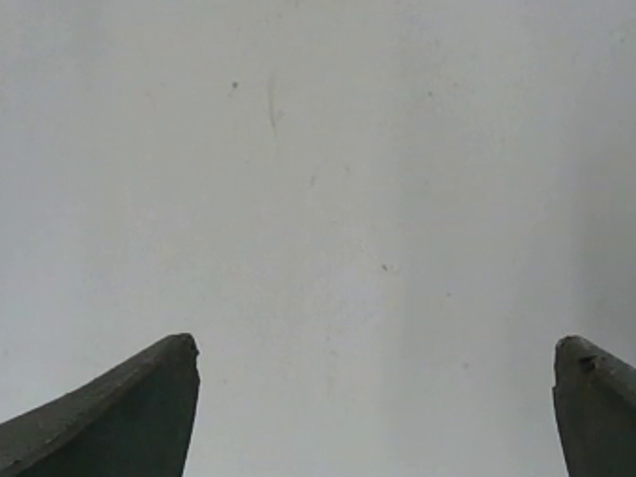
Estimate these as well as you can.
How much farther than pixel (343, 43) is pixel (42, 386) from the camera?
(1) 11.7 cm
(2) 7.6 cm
1
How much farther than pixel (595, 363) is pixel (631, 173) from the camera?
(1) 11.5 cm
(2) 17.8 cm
2
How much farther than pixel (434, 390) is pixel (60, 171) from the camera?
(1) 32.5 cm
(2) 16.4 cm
2
